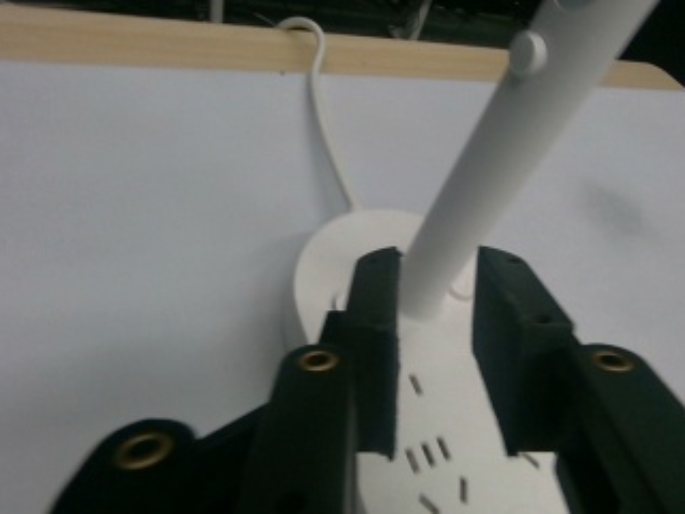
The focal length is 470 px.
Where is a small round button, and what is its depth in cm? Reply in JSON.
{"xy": [527, 48], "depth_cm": 11.1}
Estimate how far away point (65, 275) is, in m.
0.188
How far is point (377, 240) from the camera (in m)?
0.211
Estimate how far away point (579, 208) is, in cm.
33.7
